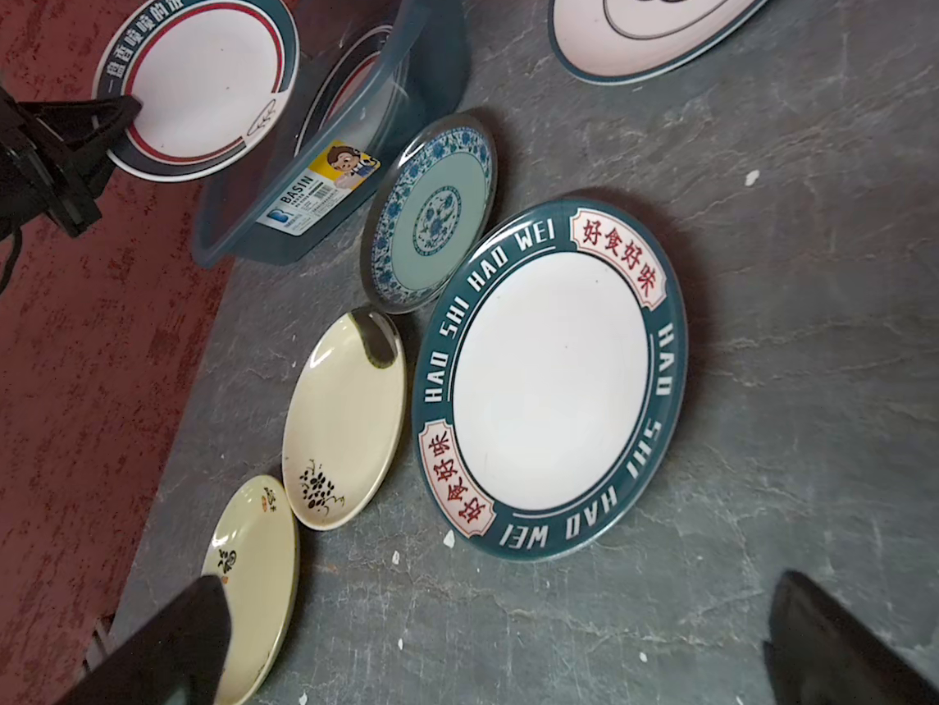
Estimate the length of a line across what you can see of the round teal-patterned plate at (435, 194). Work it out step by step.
Physical span ≈ 15.1 cm
Edges: (370, 301), (485, 128)
Span in the image = sqrt((485 - 370)^2 + (301 - 128)^2) = 208 px
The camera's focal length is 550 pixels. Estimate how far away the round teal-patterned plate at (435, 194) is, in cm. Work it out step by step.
Depth = focal length * physical span / span in the image = 550 * 15.1 / 208 = 39.9 cm
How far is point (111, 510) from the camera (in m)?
0.67
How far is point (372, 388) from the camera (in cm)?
41.4
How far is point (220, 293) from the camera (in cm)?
76.9
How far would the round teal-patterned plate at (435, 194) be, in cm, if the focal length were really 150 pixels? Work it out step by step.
Depth = focal length * physical span / span in the image = 150 * 15.1 / 208 = 10.9 cm
